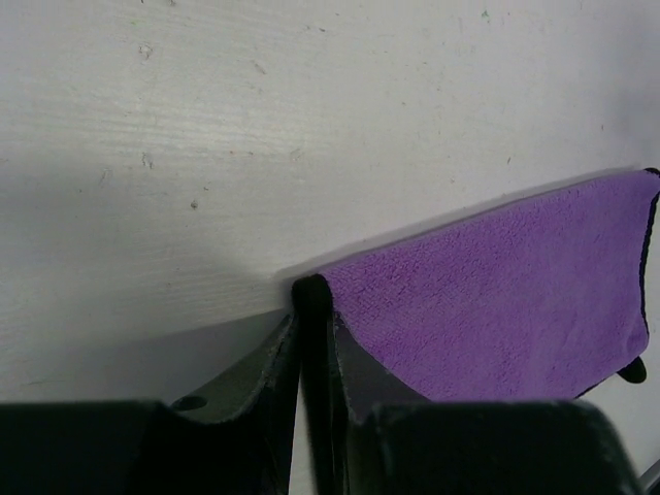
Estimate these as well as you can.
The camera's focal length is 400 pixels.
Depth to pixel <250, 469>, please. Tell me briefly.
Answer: The distance between the lens and pixel <250, 469> is 5.7 cm.
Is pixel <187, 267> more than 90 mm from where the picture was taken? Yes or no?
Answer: Yes
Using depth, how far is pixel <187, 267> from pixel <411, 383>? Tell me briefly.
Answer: A string stretched from pixel <187, 267> to pixel <411, 383> would measure 11.5 cm.
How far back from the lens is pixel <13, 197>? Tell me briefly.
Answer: The range from the camera to pixel <13, 197> is 10.1 cm.
